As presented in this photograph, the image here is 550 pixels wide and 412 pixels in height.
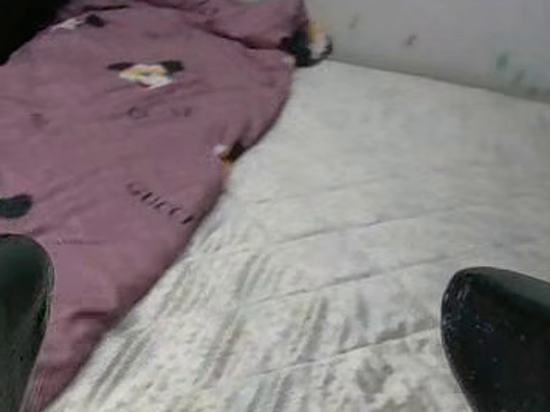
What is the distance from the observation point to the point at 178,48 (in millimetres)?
1196

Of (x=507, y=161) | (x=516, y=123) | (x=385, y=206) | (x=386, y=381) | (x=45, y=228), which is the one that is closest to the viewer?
(x=386, y=381)

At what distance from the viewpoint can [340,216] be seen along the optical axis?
82.8 cm

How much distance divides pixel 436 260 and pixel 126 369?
39.8 cm

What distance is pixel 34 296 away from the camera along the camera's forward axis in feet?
0.297

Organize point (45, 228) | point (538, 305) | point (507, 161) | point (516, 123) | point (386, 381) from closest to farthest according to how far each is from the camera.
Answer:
point (538, 305), point (386, 381), point (45, 228), point (507, 161), point (516, 123)

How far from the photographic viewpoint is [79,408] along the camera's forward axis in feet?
1.671

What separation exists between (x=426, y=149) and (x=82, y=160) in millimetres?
538

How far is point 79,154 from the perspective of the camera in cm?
82.9

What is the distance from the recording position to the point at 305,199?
85.3cm

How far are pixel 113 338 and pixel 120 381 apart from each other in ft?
0.181

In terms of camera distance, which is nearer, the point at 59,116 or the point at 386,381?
the point at 386,381

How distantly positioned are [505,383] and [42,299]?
0.226ft

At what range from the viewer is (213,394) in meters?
0.543

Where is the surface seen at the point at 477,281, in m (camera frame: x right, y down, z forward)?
(0.030, 0.011, 0.097)

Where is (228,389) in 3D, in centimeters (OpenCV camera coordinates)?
(-4.2, 16.4, 55.0)

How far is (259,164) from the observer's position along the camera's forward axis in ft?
3.014

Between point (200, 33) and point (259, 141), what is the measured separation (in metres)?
0.387

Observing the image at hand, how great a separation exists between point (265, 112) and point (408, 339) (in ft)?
1.675

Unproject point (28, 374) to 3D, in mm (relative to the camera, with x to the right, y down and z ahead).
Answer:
(-38, 26, 92)

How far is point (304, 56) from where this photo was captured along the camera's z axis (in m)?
1.290

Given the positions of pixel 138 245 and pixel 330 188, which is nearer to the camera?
pixel 138 245

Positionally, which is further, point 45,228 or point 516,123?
point 516,123
